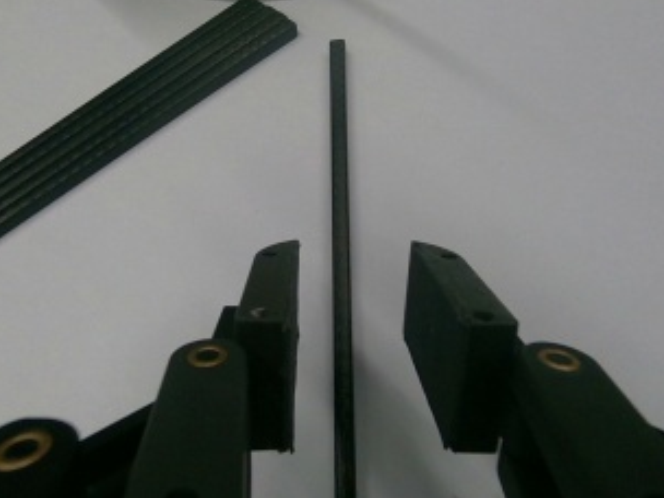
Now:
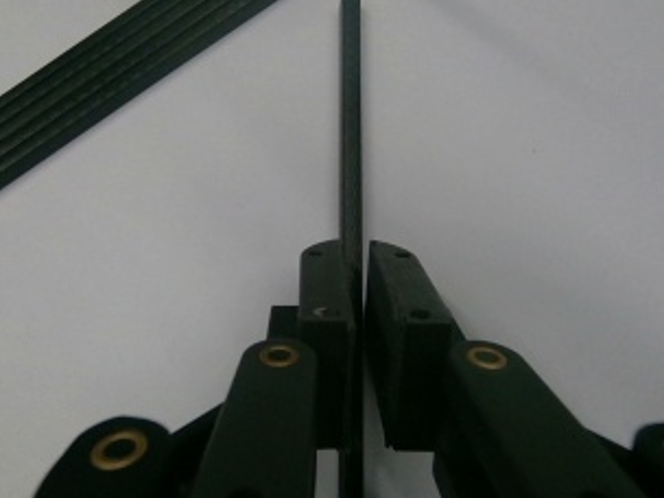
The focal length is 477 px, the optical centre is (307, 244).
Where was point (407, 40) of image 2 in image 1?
[393, 76]
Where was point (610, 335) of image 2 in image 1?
[566, 308]
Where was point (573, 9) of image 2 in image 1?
[530, 50]
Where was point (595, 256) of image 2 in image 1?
[552, 246]
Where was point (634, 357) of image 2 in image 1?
[586, 324]
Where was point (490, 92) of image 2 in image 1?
[463, 117]
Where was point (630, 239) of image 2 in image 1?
[580, 231]
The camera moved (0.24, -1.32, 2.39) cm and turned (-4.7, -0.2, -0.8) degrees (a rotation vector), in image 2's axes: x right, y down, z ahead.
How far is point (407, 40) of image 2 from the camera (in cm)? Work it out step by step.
Match in image 1: (393, 76)
Lens distortion: small
Without the rotation = (393, 76) rotated by (4.7, 0.2, 0.8) degrees = (400, 32)
Parallax in y = 32 - 40 = -8 px, too small to triangulate
Depth ≈ 15.1 cm
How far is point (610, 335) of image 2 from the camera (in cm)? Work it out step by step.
Match in image 1: (566, 308)
Lens distortion: small
Without the rotation = (566, 308) rotated by (4.7, 0.2, 0.8) degrees = (565, 272)
Parallax in y = 272 - 335 = -63 px
Pixels from centre = 272 - 244 = 28 px
Depth = (focal length * move down - pixels from centre * move ahead) / parallax = (477 * (-1.32) - 28 * 2.39) / (-63) = (-629.64 - 66.92) / (-63) = -696.56 / (-63) = 11.1 cm
